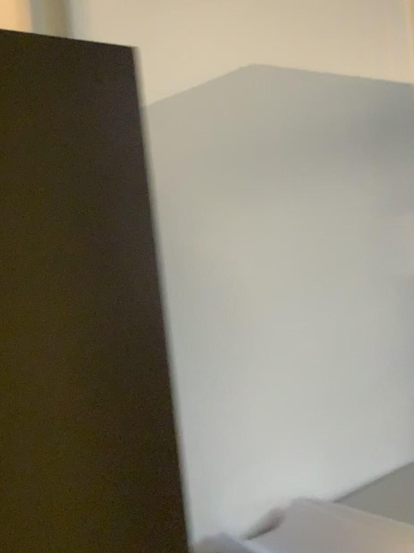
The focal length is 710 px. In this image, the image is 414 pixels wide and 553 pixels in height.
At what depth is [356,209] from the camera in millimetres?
2377

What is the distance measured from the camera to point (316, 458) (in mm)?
2187

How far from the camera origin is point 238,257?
2024 millimetres

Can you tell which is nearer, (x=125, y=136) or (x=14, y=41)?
(x=14, y=41)

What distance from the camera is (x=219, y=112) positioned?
2.00m

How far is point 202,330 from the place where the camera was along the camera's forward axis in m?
1.93

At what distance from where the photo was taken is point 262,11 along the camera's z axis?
2121 millimetres

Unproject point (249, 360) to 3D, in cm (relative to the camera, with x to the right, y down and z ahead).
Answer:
(12, 24, 203)

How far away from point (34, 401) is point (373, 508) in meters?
1.42

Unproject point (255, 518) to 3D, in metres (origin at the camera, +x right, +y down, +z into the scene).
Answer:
(0.14, 0.68, 2.02)

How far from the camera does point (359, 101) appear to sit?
2389mm

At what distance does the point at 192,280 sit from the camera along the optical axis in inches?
75.2

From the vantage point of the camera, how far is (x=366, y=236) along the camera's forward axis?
7.88 ft

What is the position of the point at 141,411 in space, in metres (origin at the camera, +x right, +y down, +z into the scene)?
(-0.10, 0.20, 1.09)

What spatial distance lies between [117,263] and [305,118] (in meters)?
1.32

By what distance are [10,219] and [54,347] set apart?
189 mm

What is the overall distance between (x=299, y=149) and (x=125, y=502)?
1.41m

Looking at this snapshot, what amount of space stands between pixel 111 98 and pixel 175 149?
0.82 m

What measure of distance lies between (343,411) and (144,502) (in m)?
1.31
